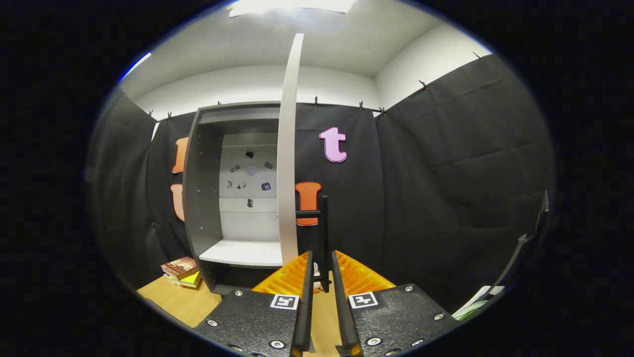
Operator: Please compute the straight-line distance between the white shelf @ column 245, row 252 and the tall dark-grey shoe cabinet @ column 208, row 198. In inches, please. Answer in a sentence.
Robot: From the white shelf @ column 245, row 252 to the tall dark-grey shoe cabinet @ column 208, row 198 it is 11 in.
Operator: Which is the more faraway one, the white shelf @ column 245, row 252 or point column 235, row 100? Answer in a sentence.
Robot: When the white shelf @ column 245, row 252 and point column 235, row 100 are compared by camera distance, the farther is point column 235, row 100.
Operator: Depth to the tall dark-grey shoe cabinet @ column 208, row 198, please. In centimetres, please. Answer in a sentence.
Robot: Relative to the camera, the tall dark-grey shoe cabinet @ column 208, row 198 sits at a depth of 55 cm.
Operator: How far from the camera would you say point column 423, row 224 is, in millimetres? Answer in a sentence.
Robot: Looking through the camera, point column 423, row 224 is about 809 mm away.
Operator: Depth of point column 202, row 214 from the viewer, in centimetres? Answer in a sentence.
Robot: Point column 202, row 214 sits 49 cm from the camera.
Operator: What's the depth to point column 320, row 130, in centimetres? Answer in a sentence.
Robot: The estimated depth of point column 320, row 130 from the camera is 111 cm.
